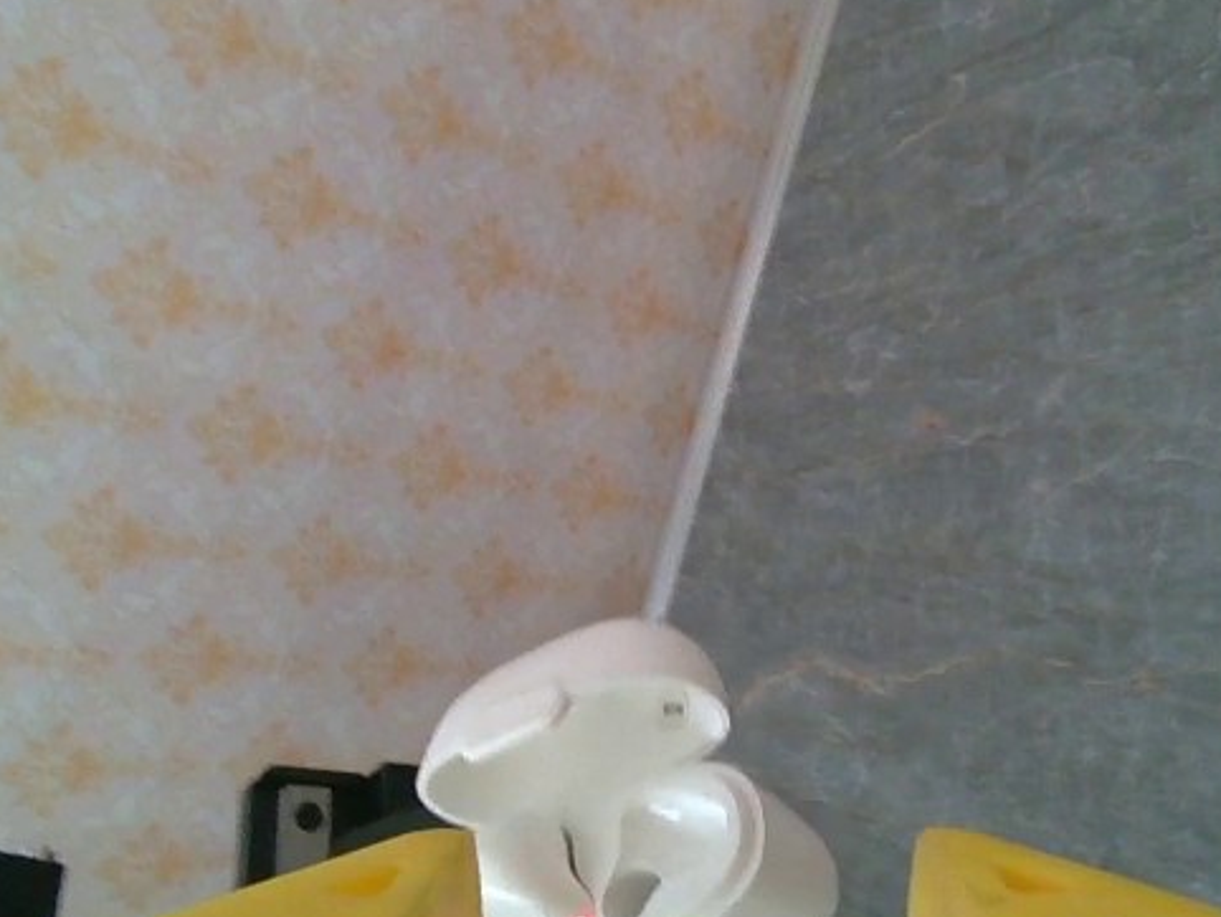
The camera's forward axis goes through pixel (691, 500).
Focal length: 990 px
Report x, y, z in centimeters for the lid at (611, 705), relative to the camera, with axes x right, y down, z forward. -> (-1.0, 2.5, 12.2)
